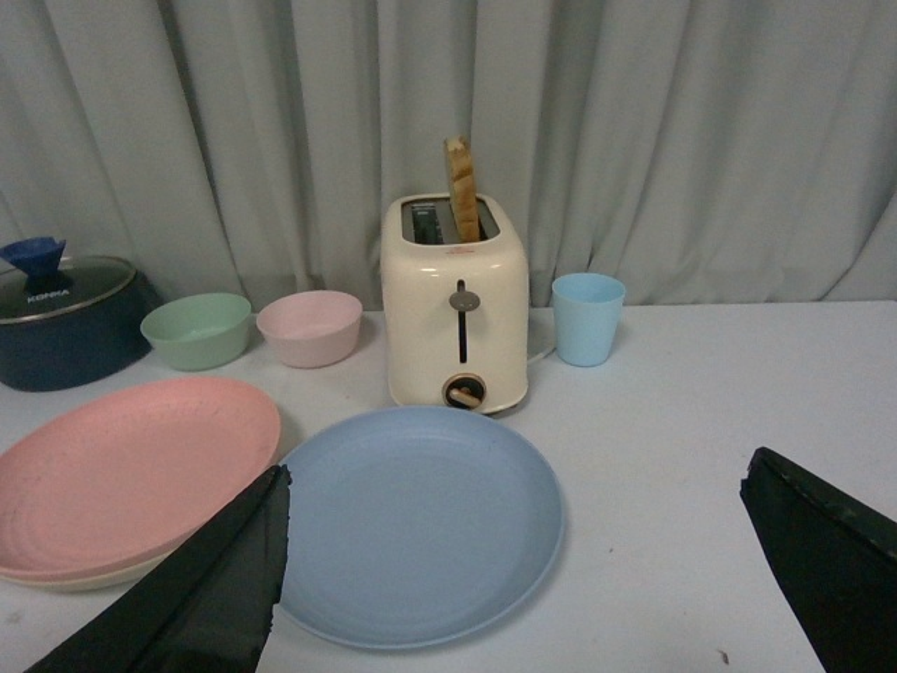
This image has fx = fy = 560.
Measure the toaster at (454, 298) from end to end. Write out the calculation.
Real size ≈ 17.4 cm
Endpoints: (454, 223), (454, 405)
Apparent size = 405 - 223 = 182 px
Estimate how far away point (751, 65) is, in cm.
55.7
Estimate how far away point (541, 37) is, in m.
0.529
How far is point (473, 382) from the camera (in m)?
0.497
